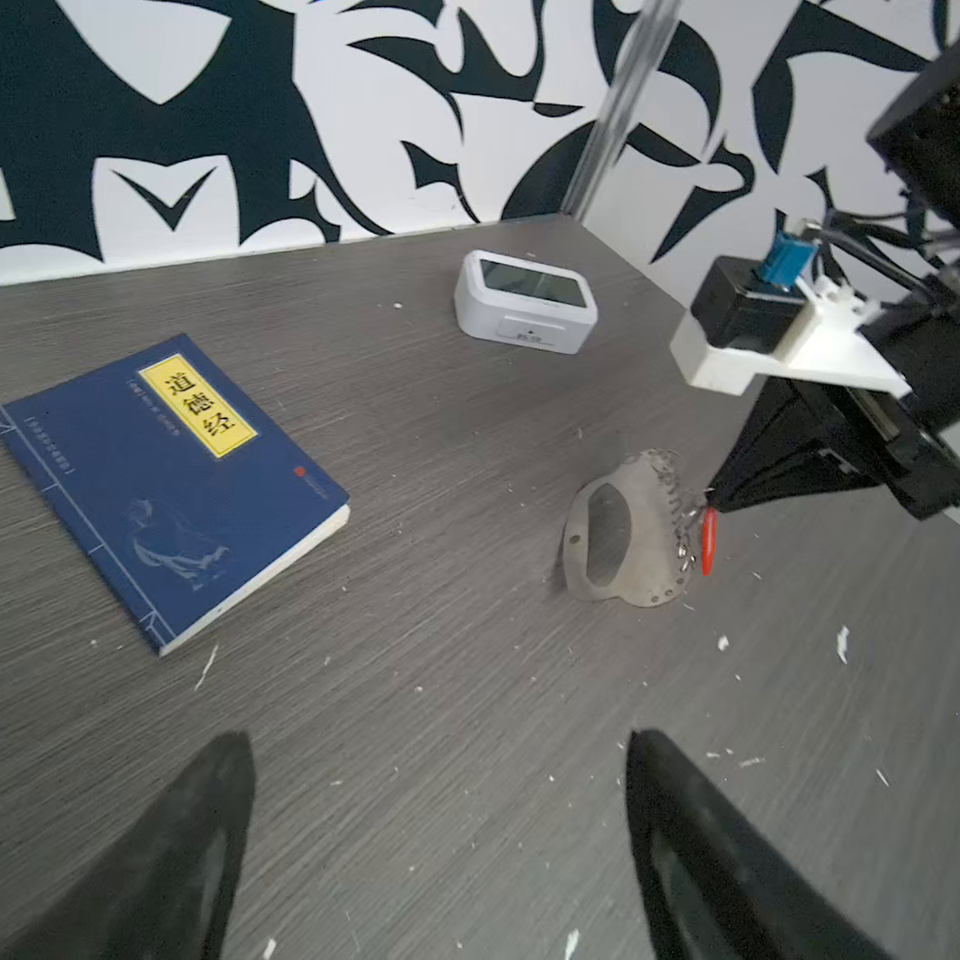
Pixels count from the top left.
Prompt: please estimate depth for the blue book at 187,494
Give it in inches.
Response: about 13 inches

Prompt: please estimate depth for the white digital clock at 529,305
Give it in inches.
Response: about 20 inches

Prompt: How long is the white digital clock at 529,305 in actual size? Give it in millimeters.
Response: about 141 millimeters

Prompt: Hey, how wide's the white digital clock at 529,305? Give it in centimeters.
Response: about 8 centimeters

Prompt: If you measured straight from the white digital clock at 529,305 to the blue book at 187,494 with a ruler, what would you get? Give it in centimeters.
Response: about 34 centimeters

